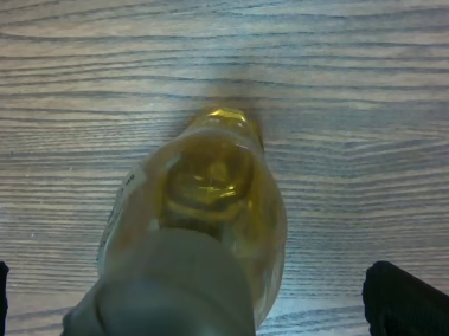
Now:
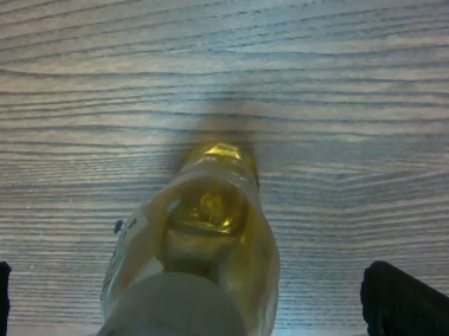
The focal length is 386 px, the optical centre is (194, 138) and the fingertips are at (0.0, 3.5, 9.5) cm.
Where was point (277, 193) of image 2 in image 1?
[282, 162]
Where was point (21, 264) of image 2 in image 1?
[22, 232]
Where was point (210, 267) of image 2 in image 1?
[212, 227]
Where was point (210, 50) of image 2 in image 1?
[214, 12]
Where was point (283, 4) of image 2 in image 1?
out of view
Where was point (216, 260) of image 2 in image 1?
[219, 223]
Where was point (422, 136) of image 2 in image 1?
[435, 104]
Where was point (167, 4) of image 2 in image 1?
out of view
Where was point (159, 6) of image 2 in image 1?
out of view
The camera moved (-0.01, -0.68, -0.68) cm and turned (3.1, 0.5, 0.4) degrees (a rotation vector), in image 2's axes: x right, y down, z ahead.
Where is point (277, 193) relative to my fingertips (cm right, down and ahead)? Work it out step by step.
Match in image 1: (282, 162)
Lens distortion: small
With the camera's turn undone = (282, 162) rotated by (-3.1, -0.5, -0.4) degrees = (279, 182)
Disparity in y = 182 − 193 = -11 px
Pixels from centre = 182 − 138 = 44 px
Depth = (focal length × move down − pixels from centre × move ahead) ÷ disparity = (386 × (-0.68) − 44 × (-0.68)) ÷ (-11) = (-262.48 − (-29.92)) ÷ (-11) = -232.56 ÷ (-11) = 21.1 cm
Right of the camera = (x − centre x) × depth ÷ focal length = (277 − 194) × 21.1 ÷ 386 = 4.5 cm
Down from the camera = (y − centre y) × depth ÷ focal length = (193 − 138) × 21.1 ÷ 386 = 3.0 cm
Offset = (right, down, depth) − fingertips = (4.5, 3.0, 21.1) − (0.0, 3.5, 9.5) = (4.5, -0.5, 11.6) cm
Between the fingers? no
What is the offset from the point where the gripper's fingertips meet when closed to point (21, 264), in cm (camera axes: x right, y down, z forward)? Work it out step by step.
Match in image 1: (22, 232)
Lens distortion: small
With the camera's turn undone = (22, 232) rotated by (-3.1, -0.5, -0.4) degrees = (16, 256)
Disparity in y = 256 − 264 = -8 px, too small to triangulate
Estimated depth ≈ 23.8 cm
Right of the camera = (x − centre x) × depth ÷ focal length = (21 − 194) × 23.8 ÷ 386 = -10.7 cm
Down from the camera = (y − centre y) × depth ÷ focal length = (264 − 138) × 23.8 ÷ 386 = 7.8 cm
Offset = (right, down, depth) − fingertips = (-10.7, 7.8, 23.8) − (0.0, 3.5, 9.5) = (-10.7, 4.3, 14.3) cm
Between the fingers? no
